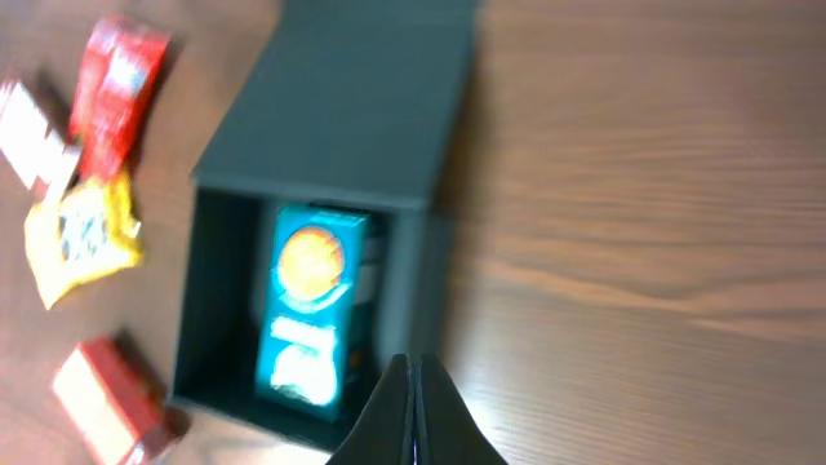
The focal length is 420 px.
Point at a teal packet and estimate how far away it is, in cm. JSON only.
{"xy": [323, 284], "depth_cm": 33.3}
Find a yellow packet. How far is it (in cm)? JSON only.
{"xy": [81, 227], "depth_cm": 46.3}
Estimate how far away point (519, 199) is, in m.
0.334
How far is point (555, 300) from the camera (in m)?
0.322
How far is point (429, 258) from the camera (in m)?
0.324
